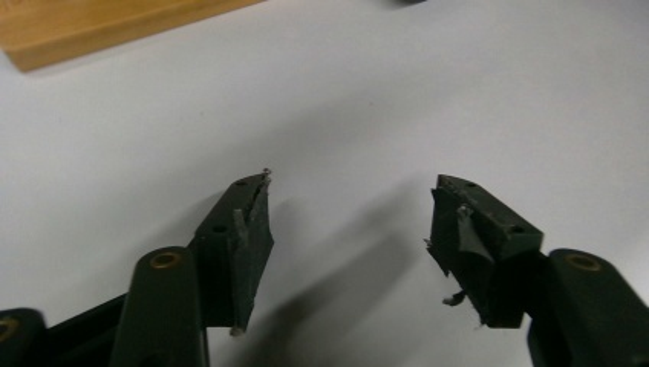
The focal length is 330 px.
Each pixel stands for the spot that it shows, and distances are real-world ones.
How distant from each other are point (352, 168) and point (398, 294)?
0.155 feet

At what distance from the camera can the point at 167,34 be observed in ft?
0.44

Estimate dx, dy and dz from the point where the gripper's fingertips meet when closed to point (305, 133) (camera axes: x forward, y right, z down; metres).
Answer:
(0.015, -0.017, -0.027)

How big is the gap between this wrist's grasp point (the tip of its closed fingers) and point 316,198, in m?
0.01

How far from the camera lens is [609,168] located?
0.14 meters

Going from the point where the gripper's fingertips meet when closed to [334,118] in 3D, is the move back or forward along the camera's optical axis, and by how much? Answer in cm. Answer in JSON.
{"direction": "forward", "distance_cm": 1.9}

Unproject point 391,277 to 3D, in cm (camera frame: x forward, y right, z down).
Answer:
(11.3, 2.3, 3.2)

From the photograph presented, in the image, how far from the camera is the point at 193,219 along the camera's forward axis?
0.360 feet

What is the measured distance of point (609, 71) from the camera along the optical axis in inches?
6.68

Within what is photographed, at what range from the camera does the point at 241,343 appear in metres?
0.10

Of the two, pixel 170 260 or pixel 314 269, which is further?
pixel 314 269

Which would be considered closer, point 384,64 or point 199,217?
point 199,217

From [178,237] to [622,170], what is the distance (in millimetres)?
185

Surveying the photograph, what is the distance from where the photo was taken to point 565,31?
0.18m

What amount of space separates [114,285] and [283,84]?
3.63 inches

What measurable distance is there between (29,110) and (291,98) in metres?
0.09

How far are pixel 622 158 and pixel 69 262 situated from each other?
0.721ft

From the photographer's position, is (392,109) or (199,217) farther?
(392,109)

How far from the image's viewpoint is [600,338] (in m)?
0.05

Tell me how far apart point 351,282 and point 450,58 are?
0.11 m

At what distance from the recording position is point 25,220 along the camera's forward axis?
0.10 meters

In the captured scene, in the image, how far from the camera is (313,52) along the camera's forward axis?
144mm

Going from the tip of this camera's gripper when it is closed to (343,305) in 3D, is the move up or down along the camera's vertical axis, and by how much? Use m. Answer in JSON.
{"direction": "down", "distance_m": 0.032}

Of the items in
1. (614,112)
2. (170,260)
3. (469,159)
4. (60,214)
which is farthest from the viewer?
(614,112)

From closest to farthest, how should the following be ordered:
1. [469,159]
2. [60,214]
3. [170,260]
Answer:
[170,260] < [60,214] < [469,159]

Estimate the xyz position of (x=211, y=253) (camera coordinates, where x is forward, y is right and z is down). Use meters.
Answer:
(0.066, -0.022, 0.014)

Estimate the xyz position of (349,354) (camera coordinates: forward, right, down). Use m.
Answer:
(0.102, 0.008, 0.052)
